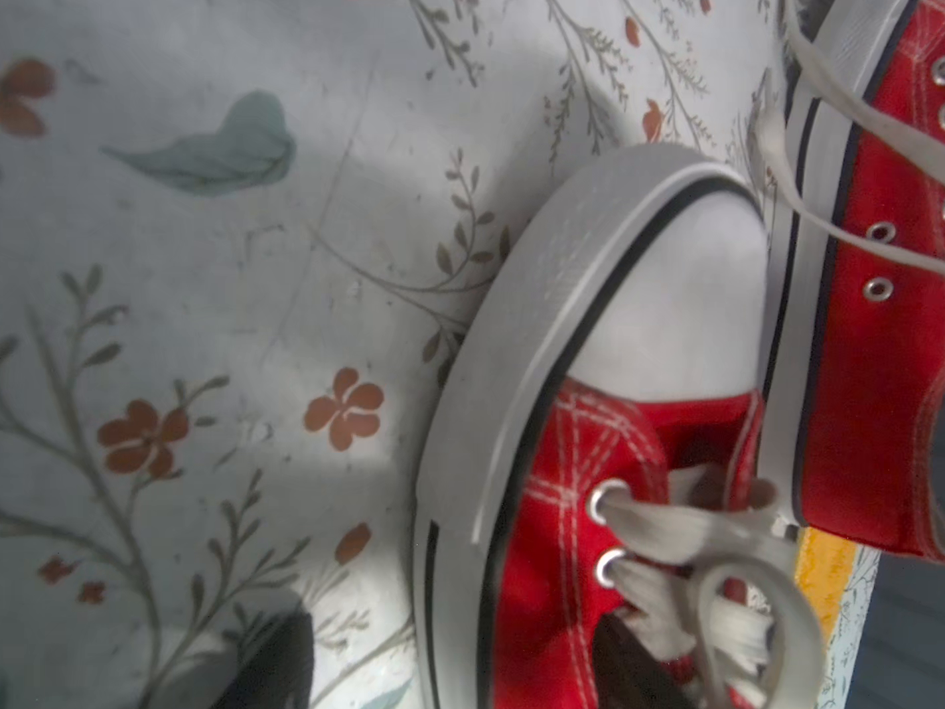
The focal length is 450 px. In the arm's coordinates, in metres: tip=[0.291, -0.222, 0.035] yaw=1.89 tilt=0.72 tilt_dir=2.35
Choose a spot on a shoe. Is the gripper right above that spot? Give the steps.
Shoe: at (588, 484)
Going straight down, the gripper lands at: (447, 636)
Gap right in the image ≈ 0.023 m
Gap up in the image ≈ 0.031 m
Image right, in the arm's axes = (cos(yaw), sin(yaw)) = (cos(1.89), sin(1.89)) = (-0.314, 0.949)
Image up, in the arm's axes = (-sin(yaw), cos(yaw)) = (-0.949, -0.314)
Move = gap right × image right + gap up × image up = 0.023 × (-0.314, 0.949) + 0.031 × (-0.949, -0.314) = (-0.037, 0.012) m
Goal = tip + move = (0.291, -0.222) + (-0.037, 0.012) = (0.254, -0.210) m
Length of the move = √((-0.037)² + 0.012²) = 0.039 m
Lined up (within 0.02 m)? 0.039 ≥ 0.02, so no
